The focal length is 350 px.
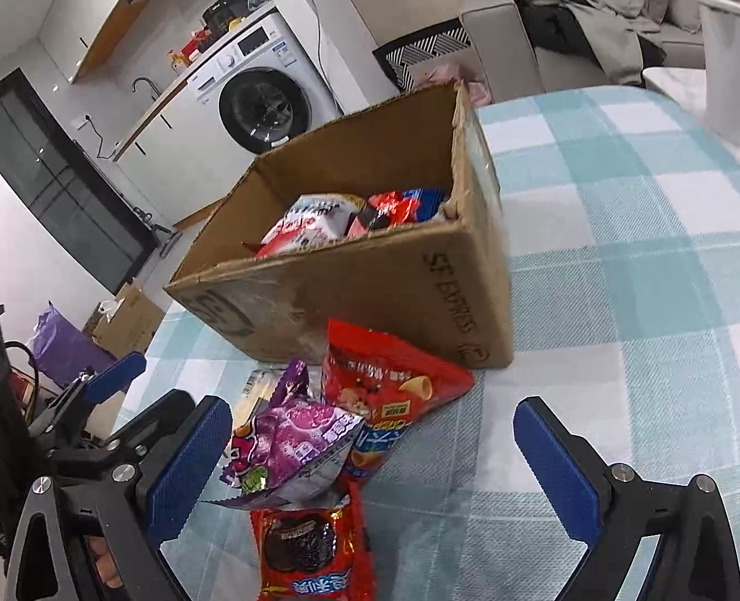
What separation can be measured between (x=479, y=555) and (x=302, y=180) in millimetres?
309

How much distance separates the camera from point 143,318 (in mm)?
1329

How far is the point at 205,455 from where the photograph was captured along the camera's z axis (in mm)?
84

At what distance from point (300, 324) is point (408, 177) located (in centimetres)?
15.8

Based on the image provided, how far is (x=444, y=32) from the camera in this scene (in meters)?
1.59

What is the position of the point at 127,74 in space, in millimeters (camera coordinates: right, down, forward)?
(-2023, -1897, 1849)

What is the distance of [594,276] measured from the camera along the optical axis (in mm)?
182

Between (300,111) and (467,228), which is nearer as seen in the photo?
(467,228)

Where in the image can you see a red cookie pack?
[315,555]

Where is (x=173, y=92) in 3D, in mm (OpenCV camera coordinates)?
(-1172, -1244, 1525)

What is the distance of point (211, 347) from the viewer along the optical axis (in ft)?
1.10

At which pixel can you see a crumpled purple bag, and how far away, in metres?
(294, 437), 0.140 metres

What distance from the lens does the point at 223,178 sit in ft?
6.75

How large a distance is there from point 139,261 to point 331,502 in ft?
9.58

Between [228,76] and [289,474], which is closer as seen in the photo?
[289,474]

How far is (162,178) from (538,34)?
2.50m

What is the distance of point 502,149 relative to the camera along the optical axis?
312 millimetres

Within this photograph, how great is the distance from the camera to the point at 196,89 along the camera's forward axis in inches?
56.28

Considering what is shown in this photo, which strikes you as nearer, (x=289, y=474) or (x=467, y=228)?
(x=467, y=228)
